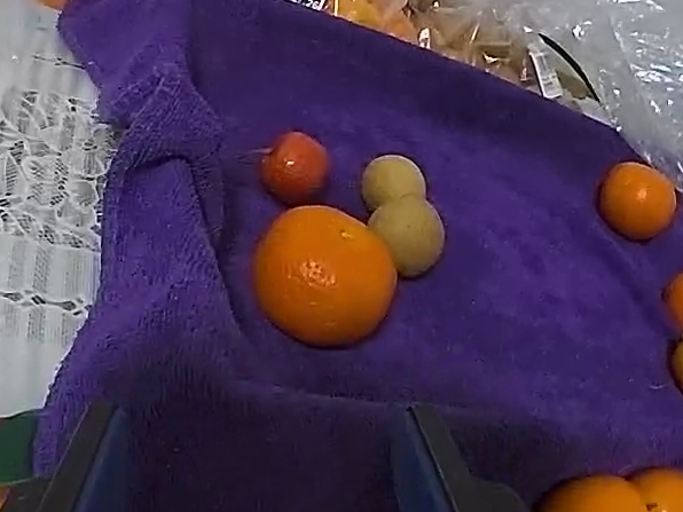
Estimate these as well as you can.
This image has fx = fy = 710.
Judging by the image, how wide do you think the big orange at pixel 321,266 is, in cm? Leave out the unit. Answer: 4.0
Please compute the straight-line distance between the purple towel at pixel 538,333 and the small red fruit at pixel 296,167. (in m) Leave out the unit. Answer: 0.109
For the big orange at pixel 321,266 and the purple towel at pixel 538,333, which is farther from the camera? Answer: purple towel
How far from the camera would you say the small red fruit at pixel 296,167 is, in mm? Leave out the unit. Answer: 233
